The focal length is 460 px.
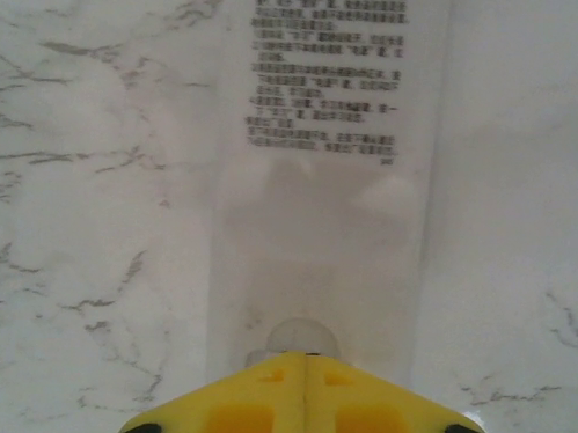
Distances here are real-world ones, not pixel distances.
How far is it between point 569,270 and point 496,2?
6.7cm

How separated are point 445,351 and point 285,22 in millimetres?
90

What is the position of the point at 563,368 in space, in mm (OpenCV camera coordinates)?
(71, 39, 116)

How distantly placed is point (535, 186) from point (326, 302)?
0.059m

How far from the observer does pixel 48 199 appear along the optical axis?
127 mm

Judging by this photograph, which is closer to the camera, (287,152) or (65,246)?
(287,152)

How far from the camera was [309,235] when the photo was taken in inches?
3.86

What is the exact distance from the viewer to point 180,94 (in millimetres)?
117

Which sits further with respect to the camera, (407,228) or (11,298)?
(11,298)

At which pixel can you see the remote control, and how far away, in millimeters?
[331, 154], 95 millimeters

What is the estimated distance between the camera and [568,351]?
0.377 feet

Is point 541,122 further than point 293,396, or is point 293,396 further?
point 541,122

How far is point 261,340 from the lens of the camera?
10.4 centimetres

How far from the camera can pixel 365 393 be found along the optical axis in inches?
2.90

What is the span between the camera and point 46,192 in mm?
126

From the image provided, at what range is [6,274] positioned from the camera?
13.2 centimetres

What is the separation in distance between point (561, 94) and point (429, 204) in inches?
1.58

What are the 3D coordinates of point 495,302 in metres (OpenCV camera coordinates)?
(0.053, 0.022, 0.115)
